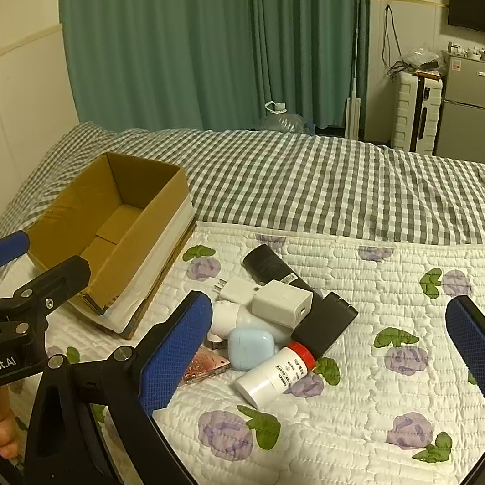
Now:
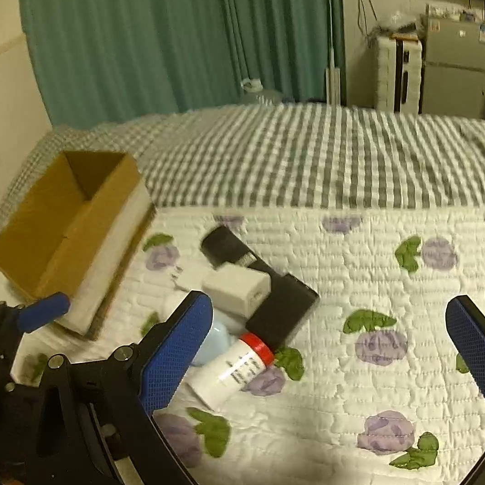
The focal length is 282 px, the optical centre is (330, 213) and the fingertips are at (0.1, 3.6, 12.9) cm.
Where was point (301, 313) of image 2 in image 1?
[342, 327]
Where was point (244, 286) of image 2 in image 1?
[293, 301]
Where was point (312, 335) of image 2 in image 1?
[347, 348]
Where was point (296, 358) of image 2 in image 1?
[333, 366]
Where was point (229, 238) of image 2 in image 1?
[273, 257]
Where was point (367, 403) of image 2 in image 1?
[394, 405]
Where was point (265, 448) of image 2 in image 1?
[312, 441]
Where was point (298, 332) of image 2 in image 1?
[334, 345]
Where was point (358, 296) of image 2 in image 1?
[387, 316]
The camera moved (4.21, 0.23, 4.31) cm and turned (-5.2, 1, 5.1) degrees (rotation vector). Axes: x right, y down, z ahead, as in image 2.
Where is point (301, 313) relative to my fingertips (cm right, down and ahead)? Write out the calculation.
Match in image 1: (342, 327)
Lens distortion: too large to triangulate
Depth by eye ≈ 23.0 cm
Right of the camera ≈ -2.5 cm
Down from the camera ≈ 8.6 cm
From the fingertips = (right, down, depth) - fingertips = (-2.5, 8.6, 23.0) - (0.1, 3.6, 12.9) = (-2.6, 5.0, 10.1) cm
Between the fingers? no
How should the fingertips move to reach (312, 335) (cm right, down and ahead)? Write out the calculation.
Match in image 1: (347, 348)
Lens distortion: too large to triangulate
Depth by eye ≈ 24.8 cm
Right of the camera ≈ -1.6 cm
Down from the camera ≈ 11.5 cm
From the fingertips = (right, down, depth) - fingertips = (-1.6, 11.5, 24.8) - (0.1, 3.6, 12.9) = (-1.7, 7.9, 11.9) cm
Between the fingers? no
